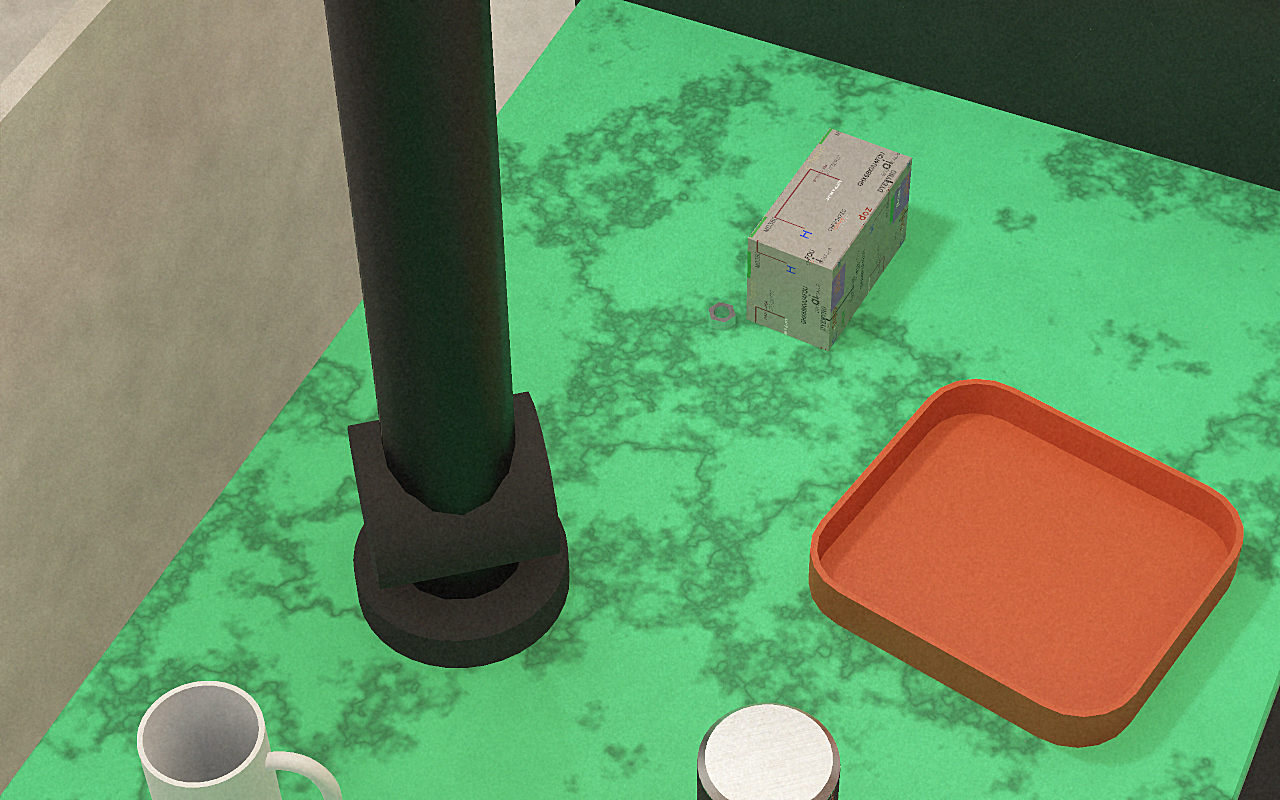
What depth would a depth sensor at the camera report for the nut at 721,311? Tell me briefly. Roughly 1.70 m from the viewpoint.
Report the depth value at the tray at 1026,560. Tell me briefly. Around 1.56 m.
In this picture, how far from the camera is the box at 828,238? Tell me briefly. 1.64 m.
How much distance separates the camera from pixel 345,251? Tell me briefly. Estimated at 2.19 m.
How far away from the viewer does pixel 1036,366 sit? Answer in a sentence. Pixel 1036,366 sits about 1.66 m away.
